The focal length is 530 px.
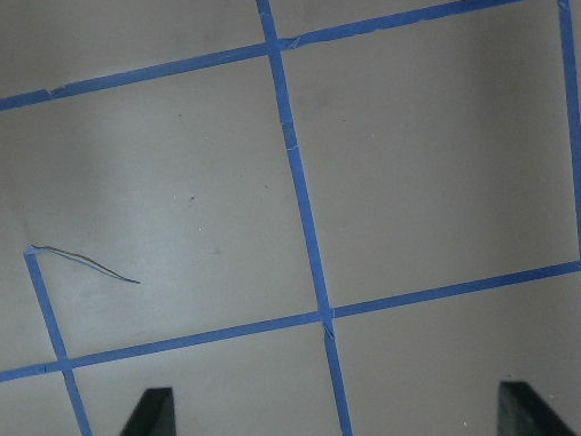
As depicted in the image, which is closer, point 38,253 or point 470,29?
point 470,29

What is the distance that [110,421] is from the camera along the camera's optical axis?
20.28 inches

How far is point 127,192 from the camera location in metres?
0.46

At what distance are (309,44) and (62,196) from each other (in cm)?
24.8

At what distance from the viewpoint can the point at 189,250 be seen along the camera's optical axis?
47.4 centimetres

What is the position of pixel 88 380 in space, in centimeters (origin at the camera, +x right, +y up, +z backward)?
(-18.9, -15.3, -50.5)

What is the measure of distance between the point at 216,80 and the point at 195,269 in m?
0.17

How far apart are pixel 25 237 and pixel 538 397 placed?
0.45m

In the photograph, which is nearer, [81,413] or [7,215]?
[7,215]

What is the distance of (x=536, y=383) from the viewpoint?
1.666 ft

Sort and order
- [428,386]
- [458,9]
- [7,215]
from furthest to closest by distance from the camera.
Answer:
[428,386]
[7,215]
[458,9]

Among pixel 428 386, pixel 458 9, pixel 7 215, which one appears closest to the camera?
pixel 458 9

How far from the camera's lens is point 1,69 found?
0.44 m

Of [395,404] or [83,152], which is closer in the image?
[83,152]

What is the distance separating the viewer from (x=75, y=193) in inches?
18.18

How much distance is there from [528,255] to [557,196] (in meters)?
0.06

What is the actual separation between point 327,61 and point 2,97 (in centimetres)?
27.1

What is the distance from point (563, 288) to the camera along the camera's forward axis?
0.48 meters

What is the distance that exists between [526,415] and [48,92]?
43.3 centimetres

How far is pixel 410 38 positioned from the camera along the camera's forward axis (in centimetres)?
43.2

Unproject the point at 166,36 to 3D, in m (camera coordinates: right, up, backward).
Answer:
(-0.101, 0.148, -0.431)

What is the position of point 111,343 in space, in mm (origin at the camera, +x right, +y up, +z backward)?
(-165, -116, -496)

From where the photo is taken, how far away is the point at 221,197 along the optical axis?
463mm
